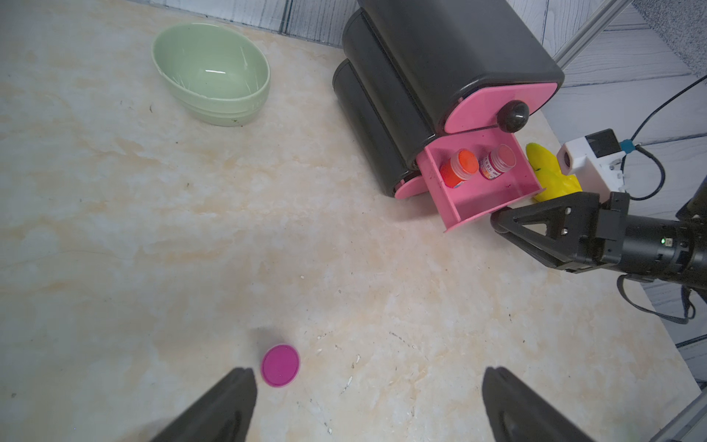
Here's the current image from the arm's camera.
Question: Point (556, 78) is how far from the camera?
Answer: 26.8 cm

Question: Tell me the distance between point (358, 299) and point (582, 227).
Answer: 23.8 cm

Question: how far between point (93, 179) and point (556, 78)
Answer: 48.3 cm

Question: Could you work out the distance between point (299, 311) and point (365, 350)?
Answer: 8.1 cm

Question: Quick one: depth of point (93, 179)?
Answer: 23.8 cm

